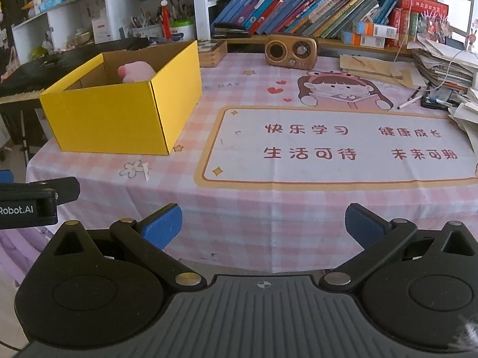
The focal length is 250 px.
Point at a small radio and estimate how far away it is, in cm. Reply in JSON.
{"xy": [290, 51], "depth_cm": 62.2}
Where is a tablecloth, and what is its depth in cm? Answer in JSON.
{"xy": [305, 201], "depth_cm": 29.3}
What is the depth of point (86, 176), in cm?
32.0
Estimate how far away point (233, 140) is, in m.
0.391
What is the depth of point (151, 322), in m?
0.039
